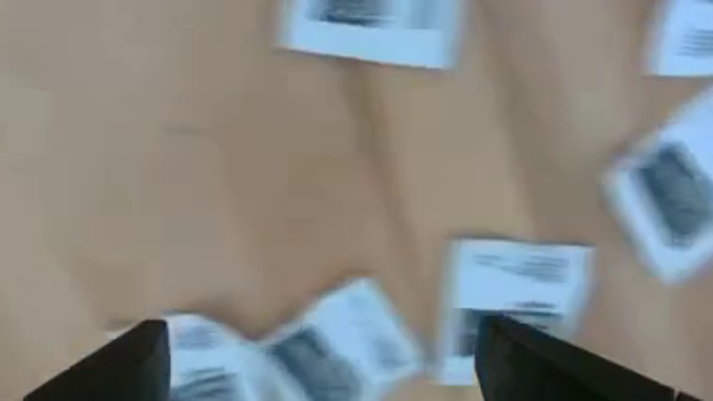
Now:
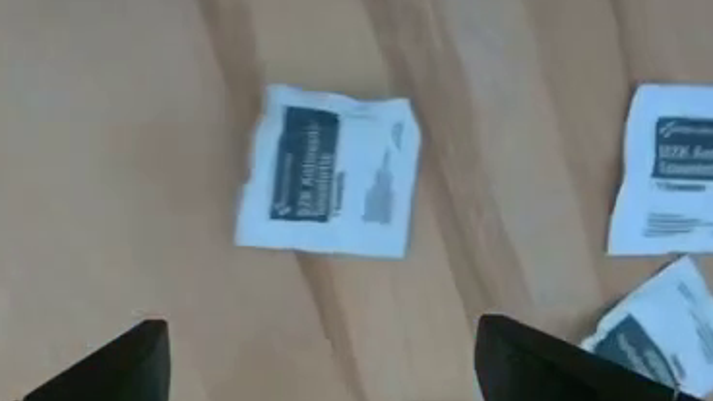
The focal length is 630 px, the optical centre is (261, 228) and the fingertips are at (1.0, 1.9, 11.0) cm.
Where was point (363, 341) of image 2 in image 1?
[403, 156]
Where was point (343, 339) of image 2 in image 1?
[383, 154]
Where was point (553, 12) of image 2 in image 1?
out of view
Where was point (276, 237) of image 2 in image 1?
[321, 40]
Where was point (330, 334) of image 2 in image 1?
[369, 148]
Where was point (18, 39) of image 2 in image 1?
out of view
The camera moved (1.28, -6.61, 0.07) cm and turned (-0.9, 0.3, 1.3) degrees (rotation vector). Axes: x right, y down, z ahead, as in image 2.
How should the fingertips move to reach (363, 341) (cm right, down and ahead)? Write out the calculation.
Match in image 1: (403, 156)
Lens distortion: small
Without the rotation = (403, 156) rotated by (0.9, -0.3, -1.3) degrees = (398, 143)
Parallax in y = 143 - 341 = -198 px
Pixels from centre = 143 - 228 = -85 px
Depth = (focal length * move down - pixels from centre * move ahead) / parallax = (630 * (-6.61) - (-85) * 0.07) / (-198) = (-4164.3 - (-5.95)) / (-198) = -4158.35 / (-198) = 21.0 cm
Right of the camera = (x - centre x) * depth / focal length = (363 - 261) * 21.0 / 630 = 3.4 cm
Down from the camera = (y - centre y) * depth / focal length = (341 - 228) * 21.0 / 630 = 3.8 cm
Offset = (right, down, depth) - fingertips = (3.4, 3.8, 21.0) - (1.0, 1.9, 11.0) = (2.4, 1.9, 10.0) cm
If I closed now, would that point be between the fingertips? no
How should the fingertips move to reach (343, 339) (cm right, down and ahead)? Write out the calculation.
Match in image 1: (383, 154)
Lens distortion: small
Without the rotation = (383, 154) rotated by (0.9, -0.3, -1.3) degrees = (378, 141)
Parallax in y = 141 - 339 = -198 px
Pixels from centre = 141 - 228 = -87 px
Depth = (focal length * move down - pixels from centre * move ahead) / parallax = (630 * (-6.61) - (-87) * 0.07) / (-198) = (-4164.3 - (-6.09)) / (-198) = -4158.21 / (-198) = 21.0 cm
Right of the camera = (x - centre x) * depth / focal length = (343 - 261) * 21.0 / 630 = 2.7 cm
Down from the camera = (y - centre y) * depth / focal length = (339 - 228) * 21.0 / 630 = 3.7 cm
Offset = (right, down, depth) - fingertips = (2.7, 3.7, 21.0) - (1.0, 1.9, 11.0) = (1.7, 1.8, 10.0) cm
If I closed now, would that point be between the fingertips? no
